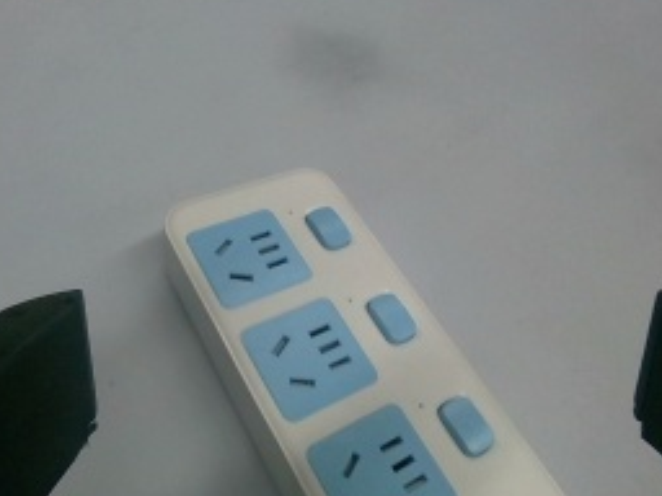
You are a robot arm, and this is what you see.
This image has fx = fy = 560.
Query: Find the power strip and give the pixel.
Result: (373, 388)
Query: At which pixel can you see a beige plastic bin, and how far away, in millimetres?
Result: This image doesn't seem to have a beige plastic bin in it.
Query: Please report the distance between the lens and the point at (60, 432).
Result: Close to 78 mm.
